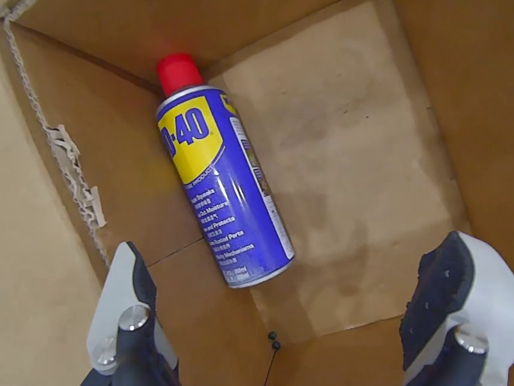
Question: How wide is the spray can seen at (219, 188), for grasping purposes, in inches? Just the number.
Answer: 2.5

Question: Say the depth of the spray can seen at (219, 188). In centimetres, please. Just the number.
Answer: 22.0

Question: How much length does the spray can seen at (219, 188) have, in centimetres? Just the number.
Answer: 19.7

